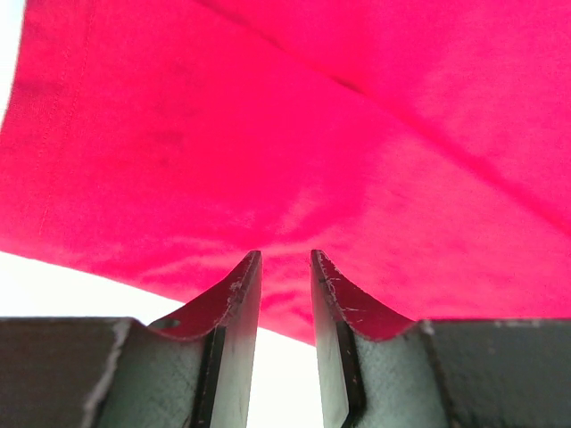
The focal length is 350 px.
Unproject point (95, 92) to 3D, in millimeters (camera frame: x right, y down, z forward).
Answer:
(-83, -53, 149)

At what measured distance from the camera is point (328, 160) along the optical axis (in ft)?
0.57

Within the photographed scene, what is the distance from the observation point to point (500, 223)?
19.7cm

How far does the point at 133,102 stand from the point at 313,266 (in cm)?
10.7

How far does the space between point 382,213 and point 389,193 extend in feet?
0.04

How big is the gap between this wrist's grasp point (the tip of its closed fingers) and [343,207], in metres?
0.05

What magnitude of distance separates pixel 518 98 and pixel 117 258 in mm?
223

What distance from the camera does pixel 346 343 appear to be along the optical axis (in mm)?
59

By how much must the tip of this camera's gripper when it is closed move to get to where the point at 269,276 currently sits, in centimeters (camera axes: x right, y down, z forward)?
(-0.9, 1.7, 4.5)

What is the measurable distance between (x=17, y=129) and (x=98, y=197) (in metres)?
0.04

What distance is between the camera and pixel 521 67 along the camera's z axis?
0.553 feet

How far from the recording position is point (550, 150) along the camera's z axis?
0.18 metres

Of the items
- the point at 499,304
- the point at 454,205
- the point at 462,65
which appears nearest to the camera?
the point at 462,65

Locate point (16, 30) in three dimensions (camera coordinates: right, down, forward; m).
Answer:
(-0.110, -0.074, 0.138)

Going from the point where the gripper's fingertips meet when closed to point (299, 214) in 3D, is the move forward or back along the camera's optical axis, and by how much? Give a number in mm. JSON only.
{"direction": "forward", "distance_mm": 33}

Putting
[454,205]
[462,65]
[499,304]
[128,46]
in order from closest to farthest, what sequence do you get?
[128,46] → [462,65] → [454,205] → [499,304]

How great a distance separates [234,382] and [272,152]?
11.6 centimetres

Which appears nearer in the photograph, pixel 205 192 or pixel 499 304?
pixel 205 192

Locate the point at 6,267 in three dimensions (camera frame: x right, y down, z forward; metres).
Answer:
(-0.145, 0.027, 0.176)

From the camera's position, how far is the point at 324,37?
0.15 metres

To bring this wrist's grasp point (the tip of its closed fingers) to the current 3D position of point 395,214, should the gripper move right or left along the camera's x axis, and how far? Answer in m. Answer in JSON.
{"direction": "right", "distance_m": 0.060}

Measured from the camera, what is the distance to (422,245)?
0.648 feet

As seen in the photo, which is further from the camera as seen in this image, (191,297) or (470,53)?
(191,297)

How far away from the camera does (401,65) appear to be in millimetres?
162

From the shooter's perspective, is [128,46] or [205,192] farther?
[205,192]

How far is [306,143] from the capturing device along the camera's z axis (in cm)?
16.9

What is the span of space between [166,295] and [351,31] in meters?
0.16
